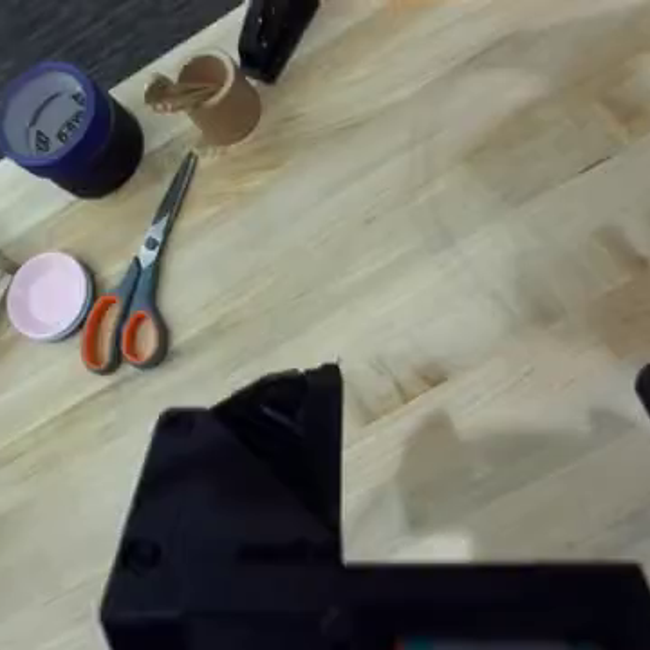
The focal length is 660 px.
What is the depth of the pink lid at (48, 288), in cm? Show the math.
Actual size ≈ 7.9 cm
Endpoints: (48, 253), (48, 340)
Size in pixels = 340 − 253 = 87 px
Distance = focal length × actual size / size in pixels = 660 × 7.9 / 87 = 59.9 cm
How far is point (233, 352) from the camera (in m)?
0.539
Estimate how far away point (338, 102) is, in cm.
56.8
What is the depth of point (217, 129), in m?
0.562
